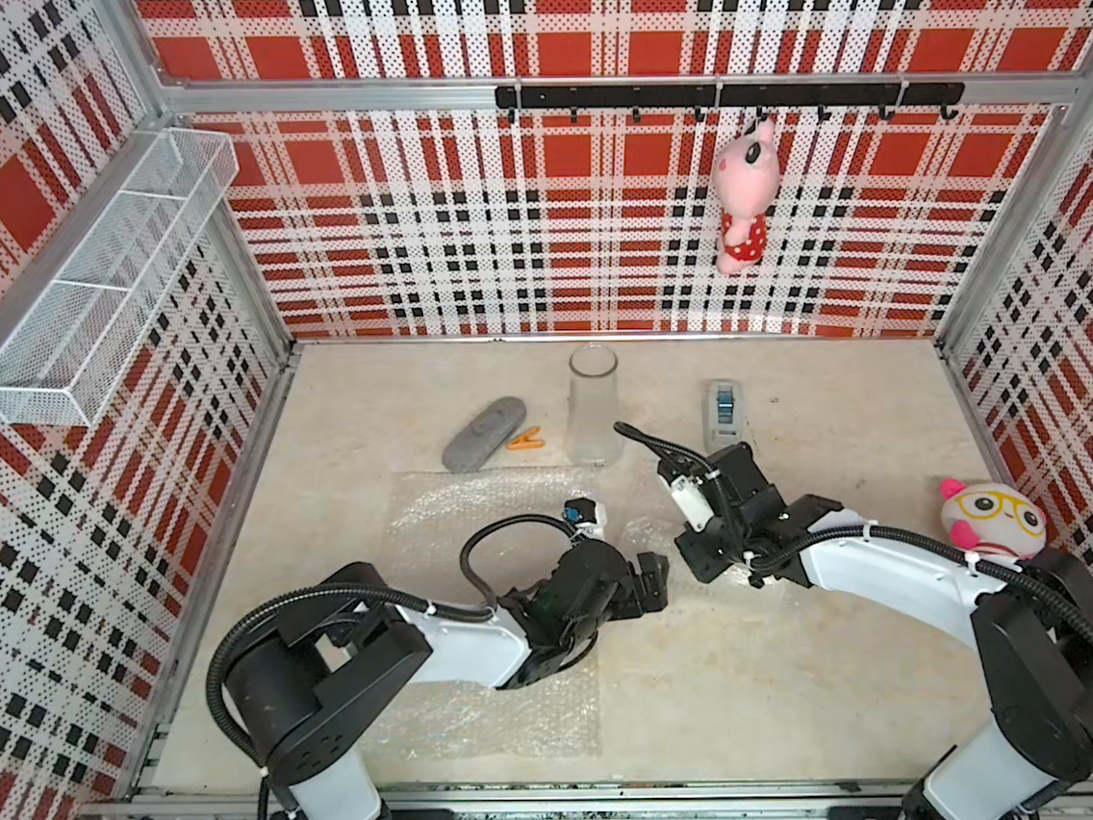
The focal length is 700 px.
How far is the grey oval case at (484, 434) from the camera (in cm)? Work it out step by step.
Edges: (448, 469), (519, 398)
Real size ≈ 16.3 cm
Apparent size = √((519 - 448)² + (469 - 398)²) = 100 px
Distance = focal length × real size / apparent size = 700 × 16.3 / 100 = 114.1 cm
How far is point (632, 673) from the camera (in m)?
0.87
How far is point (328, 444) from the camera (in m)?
1.10
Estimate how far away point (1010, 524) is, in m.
0.92
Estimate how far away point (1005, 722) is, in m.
0.49
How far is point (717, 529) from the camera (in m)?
0.78
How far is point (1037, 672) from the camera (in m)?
0.45
